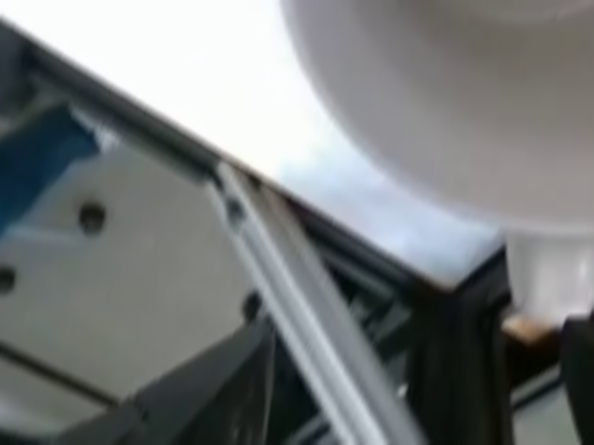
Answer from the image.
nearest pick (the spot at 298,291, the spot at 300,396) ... the spot at 298,291
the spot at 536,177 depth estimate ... 123 millimeters
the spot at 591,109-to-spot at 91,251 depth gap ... 1372 millimeters
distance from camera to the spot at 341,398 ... 211 millimeters
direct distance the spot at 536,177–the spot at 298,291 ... 121 millimeters
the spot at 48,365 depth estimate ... 1888 millimeters
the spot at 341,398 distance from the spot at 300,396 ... 144 millimeters
